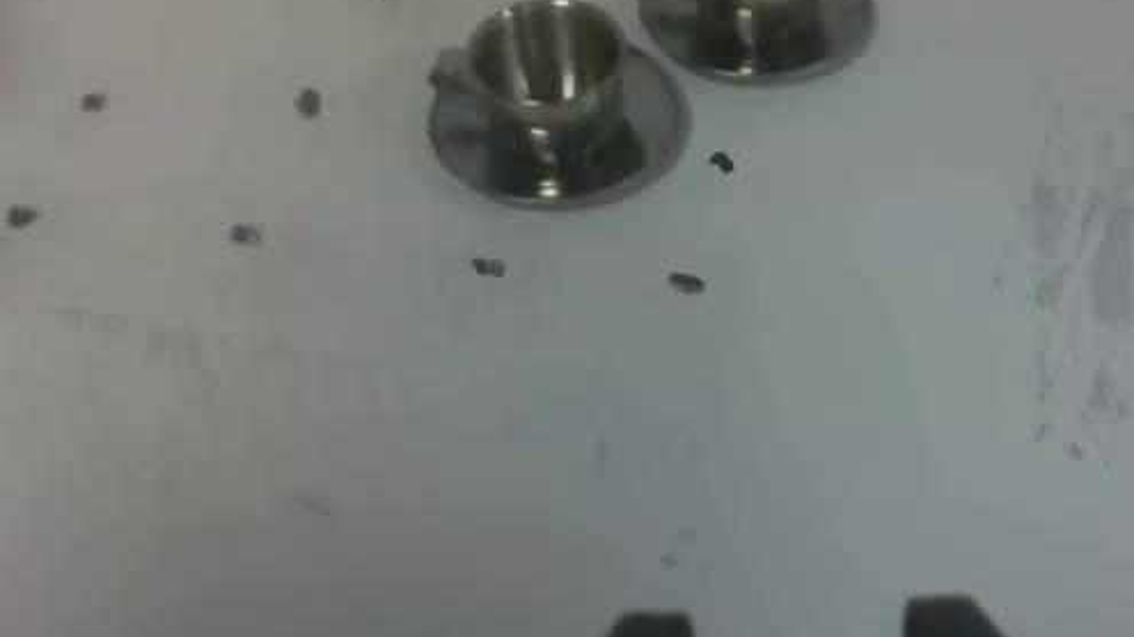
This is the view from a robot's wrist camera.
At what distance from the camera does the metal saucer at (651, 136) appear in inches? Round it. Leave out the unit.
20
